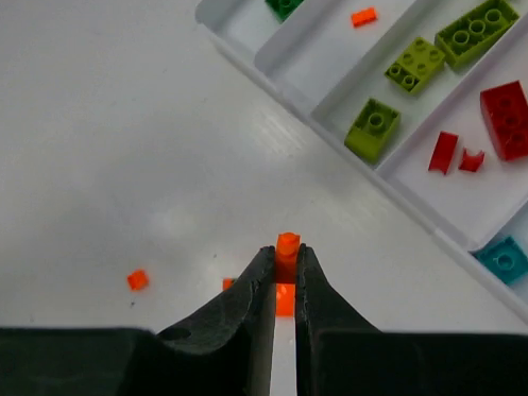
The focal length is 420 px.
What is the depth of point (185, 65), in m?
0.456
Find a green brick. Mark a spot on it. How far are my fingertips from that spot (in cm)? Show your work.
Where the fingertips would meet: pixel (286, 256), depth ≈ 14.9 cm
Green brick: pixel (466, 39), depth ≈ 36.0 cm
Forward = object depth − fingertip depth = 36.0 − 14.9 = 21.1 cm
Right of the fingertips ≈ 14.9 cm
Down from the fingertips ≈ -16.2 cm
Total distance = √(forward² + right² + down²) = √(21.1² + 14.9² + (-16.2)²) = 30.5 cm
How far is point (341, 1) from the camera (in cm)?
41.9
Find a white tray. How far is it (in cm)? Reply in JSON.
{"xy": [322, 66], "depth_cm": 41.2}
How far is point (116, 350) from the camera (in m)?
0.033
